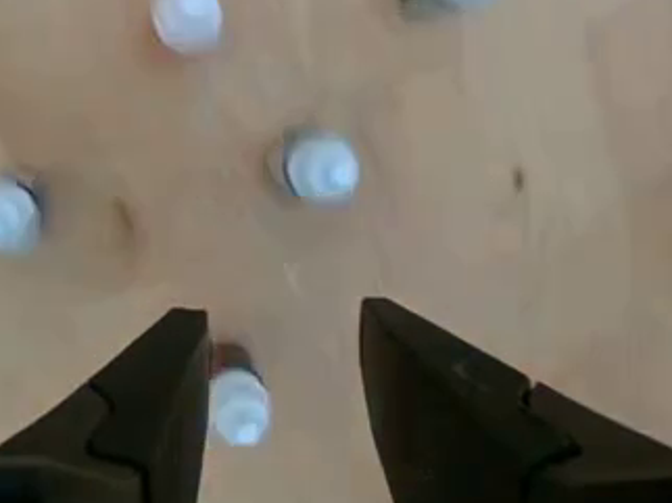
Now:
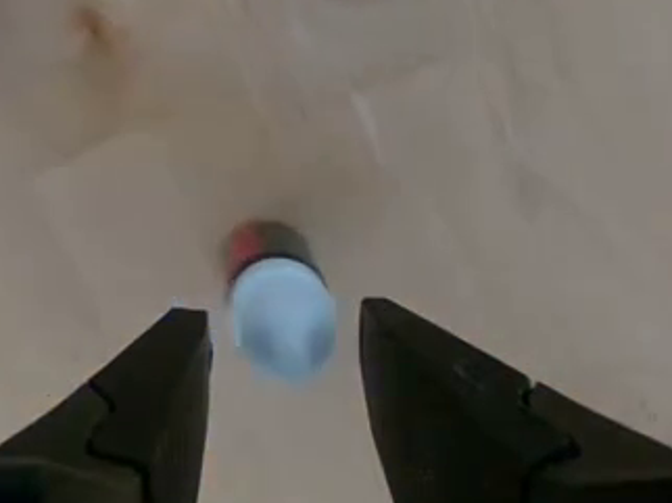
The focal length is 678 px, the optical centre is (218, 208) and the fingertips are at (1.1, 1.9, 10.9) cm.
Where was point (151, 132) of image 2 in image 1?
[155, 284]
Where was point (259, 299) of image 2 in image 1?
[226, 397]
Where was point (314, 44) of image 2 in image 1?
[262, 235]
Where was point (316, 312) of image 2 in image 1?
[262, 409]
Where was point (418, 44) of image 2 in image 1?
[326, 239]
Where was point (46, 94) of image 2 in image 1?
[90, 258]
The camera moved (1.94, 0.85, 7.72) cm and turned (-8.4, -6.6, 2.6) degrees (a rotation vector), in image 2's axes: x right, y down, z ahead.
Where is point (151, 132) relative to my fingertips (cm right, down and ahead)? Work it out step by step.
In image 1: (155, 284)
Lens distortion: small
With the camera's turn undone = (155, 284) rotated by (8.4, 6.6, -2.6) degrees = (235, 185)
Shift in x = 235 - 151 = 84 px
Pixels from centre = 235 - 218 = 17 px
Depth = (focal length * move right - pixels from centre * move ahead) / shift = (678 * 1.94 - 17 * 7.72) / 84 = (1315.32 - 131.24) / 84 = 1184.08 / 84 = 14.1 cm
Right of the camera = (x - centre x) * depth / focal length = (151 - 218) * 14.1 / 678 = -1.4 cm
Down from the camera = (y - centre y) * depth / focal length = (132 - 208) * 14.1 / 678 = -1.6 cm
Offset = (right, down, depth) - fingertips = (-1.4, -1.6, 14.1) - (1.1, 1.9, 10.9) = (-2.5, -3.5, 3.2) cm
Would the fingertips close on that exact spot? no
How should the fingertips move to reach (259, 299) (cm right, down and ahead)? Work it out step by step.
In image 1: (226, 397)
Lens distortion: small
With the camera's turn undone = (226, 397) rotated by (8.4, 6.6, -2.6) degrees = (309, 292)
Shift in x = 309 - 259 = 50 px
Pixels from centre = 309 - 218 = 91 px
Depth = (focal length * move right - pixels from centre * move ahead) / shift = (678 * 1.94 - 91 * 7.72) / 50 = (1315.32 - 702.52) / 50 = 612.8 / 50 = 12.3 cm
Right of the camera = (x - centre x) * depth / focal length = (259 - 218) * 12.3 / 678 = 0.7 cm
Down from the camera = (y - centre y) * depth / focal length = (299 - 208) * 12.3 / 678 = 1.7 cm
Offset = (right, down, depth) - fingertips = (0.7, 1.7, 12.3) - (1.1, 1.9, 10.9) = (-0.4, -0.2, 1.4) cm
Would the fingertips close on that exact spot? maybe
